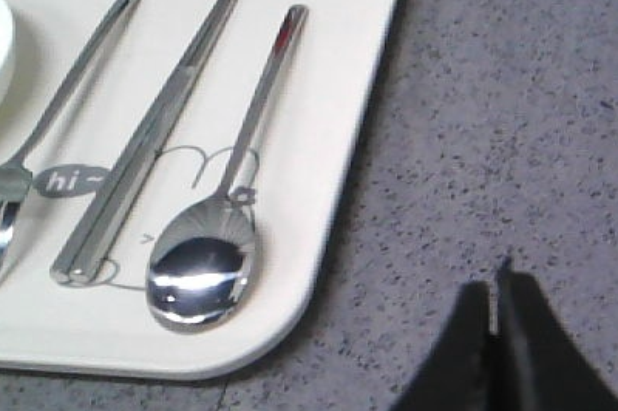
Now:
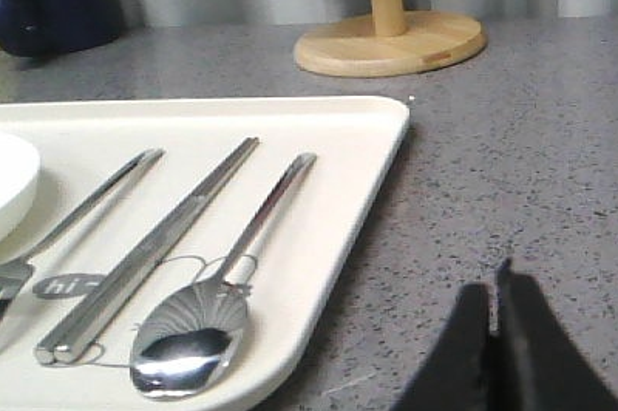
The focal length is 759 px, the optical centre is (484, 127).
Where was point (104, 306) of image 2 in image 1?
[111, 216]
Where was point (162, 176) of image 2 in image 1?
[146, 27]
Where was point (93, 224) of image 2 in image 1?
[82, 97]
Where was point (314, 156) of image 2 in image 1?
[306, 10]
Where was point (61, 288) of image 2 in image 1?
[62, 183]
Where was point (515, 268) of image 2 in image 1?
[518, 175]
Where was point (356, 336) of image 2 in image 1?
[363, 256]
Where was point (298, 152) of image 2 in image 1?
[289, 4]
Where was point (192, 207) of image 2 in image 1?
[184, 82]
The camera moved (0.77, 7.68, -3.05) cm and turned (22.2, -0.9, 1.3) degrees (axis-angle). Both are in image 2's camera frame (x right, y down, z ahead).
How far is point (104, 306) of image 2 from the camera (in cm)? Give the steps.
Same point in image 1: (111, 216)
Lens distortion: small
With the camera's turn undone = (111, 216) rotated by (-22.2, 0.9, -1.3) degrees = (82, 554)
Disparity in y = 554 - 306 = 248 px
Pixels from centre = 554 - 127 = 427 px
Depth = (focal length * move down - pixels from centre * move ahead) / disparity = (759 * 7.68 - 427 * (-3.05)) / 248 = (5829.12 - (-1302.35)) / 248 = 7131.47 / 248 = 28.8 cm
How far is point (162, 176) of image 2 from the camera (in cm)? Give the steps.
Same point in image 1: (146, 27)
Lens distortion: small
With the camera's turn undone = (146, 27) rotated by (-22.2, 0.9, -1.3) degrees = (153, 334)
Disparity in y = 334 - 176 = 158 px
Pixels from centre = 334 - 127 = 207 px
Depth = (focal length * move down - pixels from centre * move ahead) / disparity = (759 * 7.68 - 207 * (-3.05)) / 158 = (5829.12 - (-631.35)) / 158 = 6460.47 / 158 = 40.9 cm
